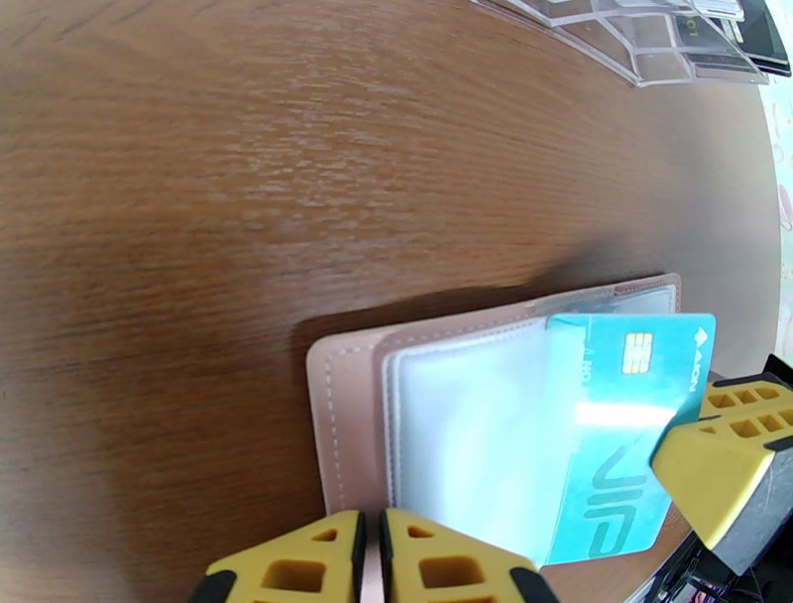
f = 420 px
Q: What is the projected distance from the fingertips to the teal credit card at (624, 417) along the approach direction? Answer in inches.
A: About 0.4 in, forward only.
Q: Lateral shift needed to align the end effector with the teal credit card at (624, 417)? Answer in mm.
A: Close to 62 mm right.
